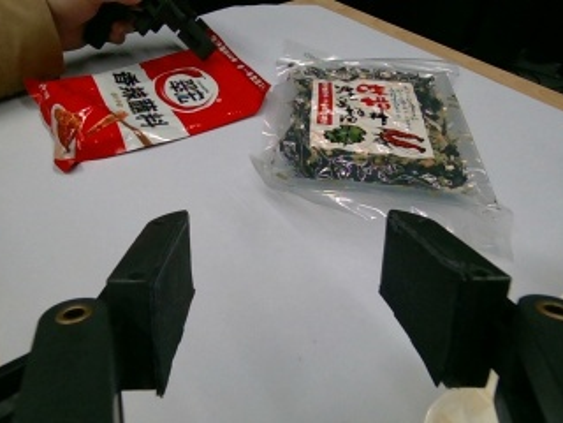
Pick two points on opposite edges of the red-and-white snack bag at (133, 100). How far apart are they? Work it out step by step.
True size: about 21.1 cm
Edges: (48, 125), (249, 67)
Size in the image = sqrt((249 - 48)^2 + (125 - 67)^2) = 209 px
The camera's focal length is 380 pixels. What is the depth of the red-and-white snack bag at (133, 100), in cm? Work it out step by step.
Depth = focal length * true size / size in the image = 380 * 21.1 / 209 = 38.4 cm
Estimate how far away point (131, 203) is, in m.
0.294
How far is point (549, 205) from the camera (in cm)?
28.5
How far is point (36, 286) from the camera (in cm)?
24.4
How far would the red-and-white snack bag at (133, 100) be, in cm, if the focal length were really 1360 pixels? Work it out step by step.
Depth = focal length * true size / size in the image = 1360 * 21.1 / 209 = 137.3 cm
